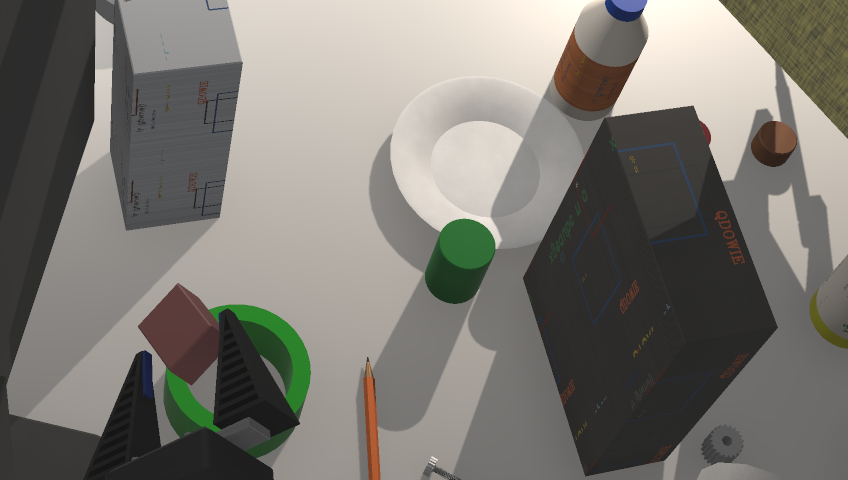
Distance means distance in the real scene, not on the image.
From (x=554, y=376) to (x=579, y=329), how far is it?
0.078 m

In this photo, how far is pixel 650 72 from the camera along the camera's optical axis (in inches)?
56.41

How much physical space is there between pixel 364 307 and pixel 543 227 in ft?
0.515

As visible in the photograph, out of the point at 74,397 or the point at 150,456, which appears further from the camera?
the point at 74,397

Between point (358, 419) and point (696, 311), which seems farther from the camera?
point (358, 419)

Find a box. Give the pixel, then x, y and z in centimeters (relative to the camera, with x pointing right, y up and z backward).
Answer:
[645,290], at (14.2, -3.2, -108.9)

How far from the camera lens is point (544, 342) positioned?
4.235 feet

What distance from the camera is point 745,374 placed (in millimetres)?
1313

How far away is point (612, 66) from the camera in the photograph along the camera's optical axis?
1.327 meters

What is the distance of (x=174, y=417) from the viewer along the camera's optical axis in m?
1.192

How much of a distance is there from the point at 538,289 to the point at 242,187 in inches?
9.51

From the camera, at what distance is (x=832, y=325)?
132.3 centimetres

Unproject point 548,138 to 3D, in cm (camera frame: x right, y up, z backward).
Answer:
(10.1, 8.2, -137.0)

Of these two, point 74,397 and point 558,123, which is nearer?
point 74,397

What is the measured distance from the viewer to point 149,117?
1141 millimetres

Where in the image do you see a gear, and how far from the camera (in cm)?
[722, 445], 125.6 cm

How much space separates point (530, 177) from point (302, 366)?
27.2cm

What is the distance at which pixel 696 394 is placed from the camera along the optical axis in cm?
114.0

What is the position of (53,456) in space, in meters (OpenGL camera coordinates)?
(-0.257, -0.150, -1.175)
